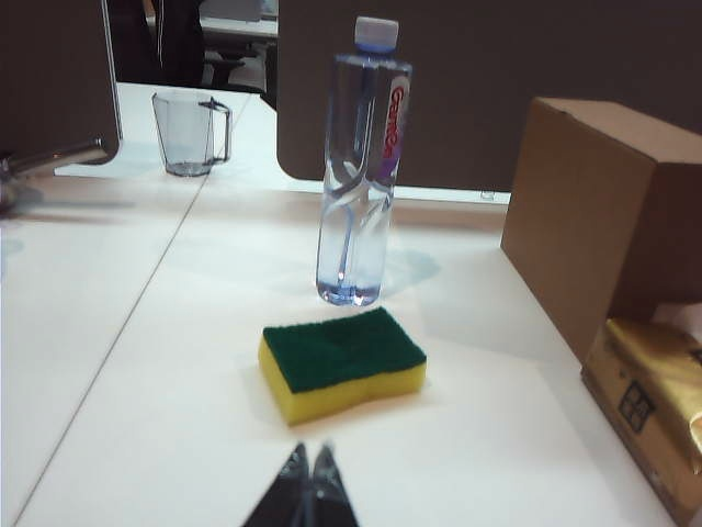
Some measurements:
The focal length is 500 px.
What's the range from the camera to point (412, 453) in cm? Number only.
31.4
Is point (51, 222) nearer than 40cm to the camera or not?
no
Verify: point (218, 182) has smaller depth from the camera than point (91, 374).
no
Given point (295, 427) and point (189, 349), return the one farther from the camera.
point (189, 349)
i need the depth for point (306, 104)
In cm, please. Number only.
64.8
